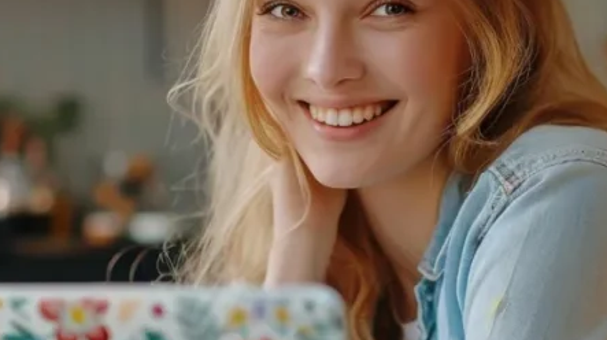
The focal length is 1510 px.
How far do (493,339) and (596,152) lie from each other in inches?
6.8

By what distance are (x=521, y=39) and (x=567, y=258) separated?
1.15 feet

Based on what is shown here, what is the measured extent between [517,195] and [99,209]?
3.21 metres

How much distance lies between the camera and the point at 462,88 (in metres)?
1.32

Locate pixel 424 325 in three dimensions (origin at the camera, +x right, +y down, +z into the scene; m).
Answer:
(0.10, 0.13, 1.28)

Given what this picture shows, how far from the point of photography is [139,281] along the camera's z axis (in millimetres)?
3792

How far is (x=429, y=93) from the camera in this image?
129 cm

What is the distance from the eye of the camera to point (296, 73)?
1323 millimetres

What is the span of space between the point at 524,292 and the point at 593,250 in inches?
2.3

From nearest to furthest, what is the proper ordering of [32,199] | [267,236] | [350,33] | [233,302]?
[233,302], [350,33], [267,236], [32,199]

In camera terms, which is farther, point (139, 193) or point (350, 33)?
point (139, 193)

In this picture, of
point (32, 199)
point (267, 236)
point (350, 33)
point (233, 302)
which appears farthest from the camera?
point (32, 199)

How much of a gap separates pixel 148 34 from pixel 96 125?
0.99 ft

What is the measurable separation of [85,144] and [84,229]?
0.29 metres

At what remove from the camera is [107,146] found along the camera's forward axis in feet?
14.2

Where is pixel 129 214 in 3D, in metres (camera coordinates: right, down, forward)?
(-0.47, 0.12, 4.11)

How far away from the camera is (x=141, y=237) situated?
153 inches

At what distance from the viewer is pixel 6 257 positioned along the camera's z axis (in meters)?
3.70

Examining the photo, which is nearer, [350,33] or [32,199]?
[350,33]

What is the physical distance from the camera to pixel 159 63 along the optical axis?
14.3 feet

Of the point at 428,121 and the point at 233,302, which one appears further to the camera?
the point at 428,121

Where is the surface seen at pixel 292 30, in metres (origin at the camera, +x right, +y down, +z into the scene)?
(-0.01, -0.12, 1.31)

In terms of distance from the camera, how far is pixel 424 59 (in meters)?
1.27
